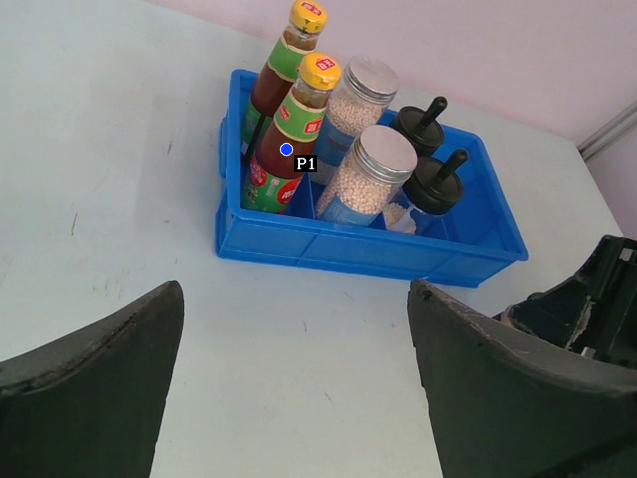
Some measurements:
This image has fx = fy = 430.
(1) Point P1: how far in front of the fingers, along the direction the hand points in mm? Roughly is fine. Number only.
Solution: 220
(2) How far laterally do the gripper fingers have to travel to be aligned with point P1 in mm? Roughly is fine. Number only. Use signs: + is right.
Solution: -10
